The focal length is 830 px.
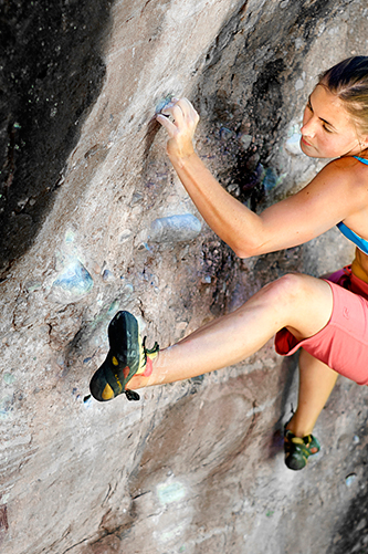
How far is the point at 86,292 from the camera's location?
7.93ft

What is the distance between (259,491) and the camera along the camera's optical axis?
10.8 feet

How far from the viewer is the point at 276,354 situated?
10.5ft

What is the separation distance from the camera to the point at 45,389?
2439 mm

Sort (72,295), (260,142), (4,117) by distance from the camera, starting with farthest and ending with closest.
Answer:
(260,142) > (72,295) > (4,117)

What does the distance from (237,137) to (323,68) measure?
1.55 feet

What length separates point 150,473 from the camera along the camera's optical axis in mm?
2943

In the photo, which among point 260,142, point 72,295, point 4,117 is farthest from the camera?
point 260,142

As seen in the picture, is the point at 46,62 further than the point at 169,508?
No

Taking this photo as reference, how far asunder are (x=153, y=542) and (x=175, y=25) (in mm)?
1806

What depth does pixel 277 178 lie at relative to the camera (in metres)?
2.97

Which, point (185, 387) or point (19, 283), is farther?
point (185, 387)

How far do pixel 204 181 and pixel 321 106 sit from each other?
35 cm

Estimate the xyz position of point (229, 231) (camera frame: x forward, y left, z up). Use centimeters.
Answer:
(217, -12, 12)

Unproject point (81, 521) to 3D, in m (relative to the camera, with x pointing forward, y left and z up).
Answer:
(2.76, 0.35, -0.83)

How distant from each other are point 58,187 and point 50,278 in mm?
269

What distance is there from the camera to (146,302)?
268cm

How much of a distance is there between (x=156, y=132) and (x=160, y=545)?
1.54 meters

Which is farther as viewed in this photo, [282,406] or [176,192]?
[282,406]

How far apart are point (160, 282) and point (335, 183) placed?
0.73 metres

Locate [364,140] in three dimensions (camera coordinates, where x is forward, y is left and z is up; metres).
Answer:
(2.18, -0.47, 0.35)

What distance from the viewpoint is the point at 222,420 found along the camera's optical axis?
10.1 feet

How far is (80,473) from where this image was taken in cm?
266
